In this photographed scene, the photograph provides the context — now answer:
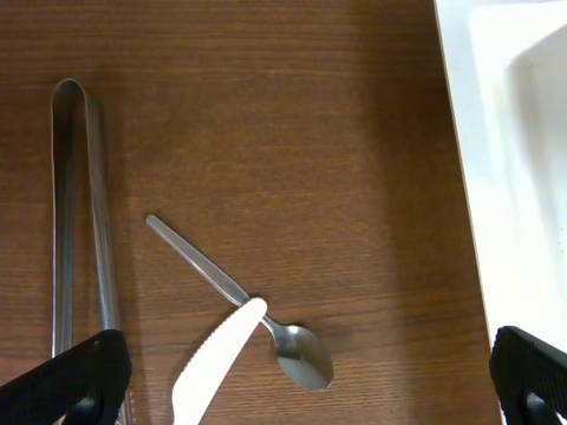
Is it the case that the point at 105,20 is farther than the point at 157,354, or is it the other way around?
the point at 105,20

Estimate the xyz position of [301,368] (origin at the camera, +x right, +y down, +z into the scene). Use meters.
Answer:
(0.010, 0.085, 0.208)

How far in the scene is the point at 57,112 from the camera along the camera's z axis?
0.788 feet

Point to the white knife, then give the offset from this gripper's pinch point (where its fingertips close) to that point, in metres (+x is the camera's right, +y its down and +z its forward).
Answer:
[217,361], offset (-0.044, 0.051, 0.127)

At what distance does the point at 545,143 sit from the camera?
0.227m

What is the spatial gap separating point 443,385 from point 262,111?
19.9 centimetres

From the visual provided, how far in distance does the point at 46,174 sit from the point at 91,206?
0.033m

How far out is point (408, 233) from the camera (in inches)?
9.05

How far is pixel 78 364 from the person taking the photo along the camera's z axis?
7.9 centimetres

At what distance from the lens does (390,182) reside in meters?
0.233

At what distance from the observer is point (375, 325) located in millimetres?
225

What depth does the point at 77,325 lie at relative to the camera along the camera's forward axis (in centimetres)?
22.8

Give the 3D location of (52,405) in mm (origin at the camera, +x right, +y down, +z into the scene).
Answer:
(-42, 35, 72)

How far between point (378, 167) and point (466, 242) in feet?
0.235

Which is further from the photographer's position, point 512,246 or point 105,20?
point 105,20

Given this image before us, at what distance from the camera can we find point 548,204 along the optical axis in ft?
0.740

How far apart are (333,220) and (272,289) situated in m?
0.055

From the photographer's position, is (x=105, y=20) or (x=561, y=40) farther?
(x=105, y=20)
